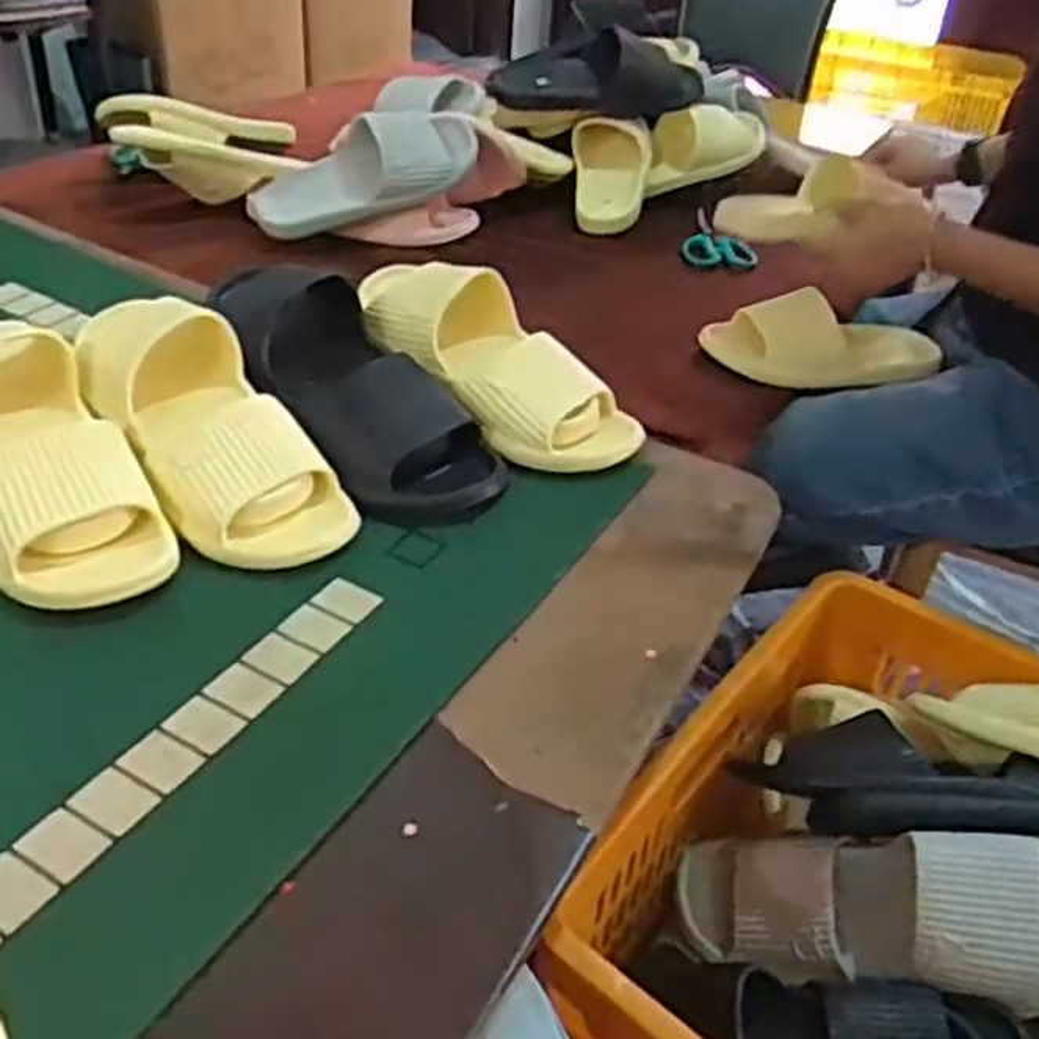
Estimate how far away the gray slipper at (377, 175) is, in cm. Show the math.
Edge pixels: (246, 211), (477, 136)
Physical span parallel to the image plane ≈ 26.4 cm
Span in pixels = √((477 − 246)² + (211 − 136)²) = 243 px
Focal length ≈ 1000 px
Distance from the camera = focal length × physical span ÷ span in pixels = 1000 × 26.4 ÷ 243 = 108.6 cm
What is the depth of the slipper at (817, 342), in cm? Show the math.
Edge pixels: (697, 338), (932, 340)
Physical span parallel to the image plane ≈ 21.7 cm
Span in pixels = √((932 − 697)² + (340 − 338)²) = 235 px
Distance from the camera = focal length × physical span ÷ span in pixels = 1000 × 21.7 ÷ 235 = 92.3 cm
